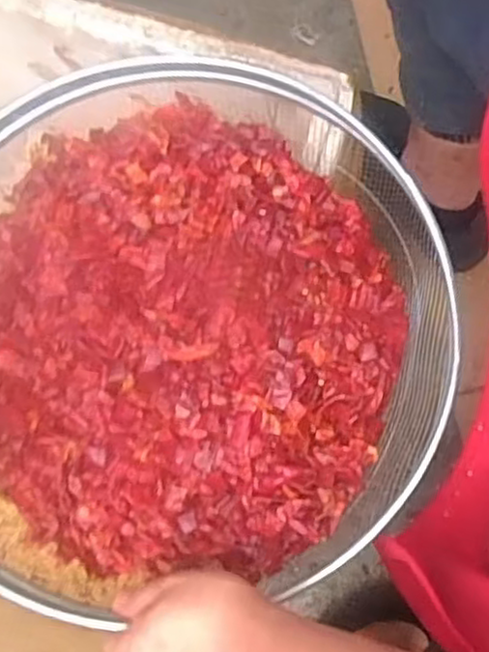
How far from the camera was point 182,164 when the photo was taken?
0.554 metres

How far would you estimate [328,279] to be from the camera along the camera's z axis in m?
0.526

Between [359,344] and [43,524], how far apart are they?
0.256 metres

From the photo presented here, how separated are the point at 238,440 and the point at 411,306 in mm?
162

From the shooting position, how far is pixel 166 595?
0.426 metres

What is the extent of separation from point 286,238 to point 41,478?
9.68 inches

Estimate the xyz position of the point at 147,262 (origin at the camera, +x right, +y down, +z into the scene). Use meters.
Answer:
(-0.067, -0.045, 0.539)

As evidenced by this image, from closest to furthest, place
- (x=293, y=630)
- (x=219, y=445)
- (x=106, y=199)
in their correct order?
1. (x=293, y=630)
2. (x=219, y=445)
3. (x=106, y=199)

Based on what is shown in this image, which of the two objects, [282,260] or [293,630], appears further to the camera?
[282,260]

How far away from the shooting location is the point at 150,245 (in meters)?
0.541

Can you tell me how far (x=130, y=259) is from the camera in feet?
1.781

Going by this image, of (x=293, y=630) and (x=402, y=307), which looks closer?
(x=293, y=630)

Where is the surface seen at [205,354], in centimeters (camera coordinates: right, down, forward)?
(-2.5, 2.1, 50.8)

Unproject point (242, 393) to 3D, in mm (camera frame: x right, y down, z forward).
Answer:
(0, 49, 507)

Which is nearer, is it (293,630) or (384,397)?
(293,630)

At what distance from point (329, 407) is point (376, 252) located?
124 mm

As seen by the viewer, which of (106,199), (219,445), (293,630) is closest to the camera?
(293,630)

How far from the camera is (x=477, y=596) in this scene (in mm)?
377

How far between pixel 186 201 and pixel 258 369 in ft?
0.457

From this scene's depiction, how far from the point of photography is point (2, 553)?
0.820m

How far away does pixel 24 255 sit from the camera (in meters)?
0.573

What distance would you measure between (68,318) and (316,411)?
195mm

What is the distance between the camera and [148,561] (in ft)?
1.624
